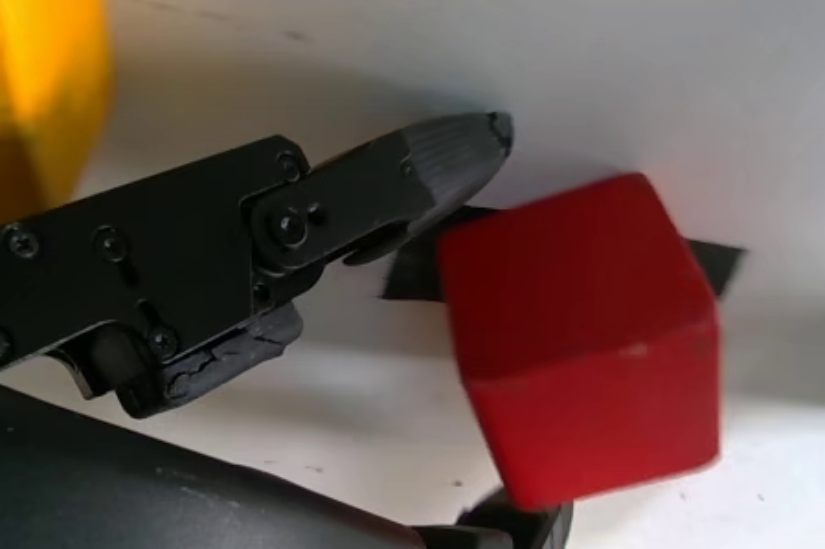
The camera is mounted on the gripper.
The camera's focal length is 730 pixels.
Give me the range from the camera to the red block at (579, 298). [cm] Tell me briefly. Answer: 13.7 centimeters, roughly.
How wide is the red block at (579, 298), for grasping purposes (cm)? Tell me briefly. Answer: The red block at (579, 298): about 4.6 centimeters.
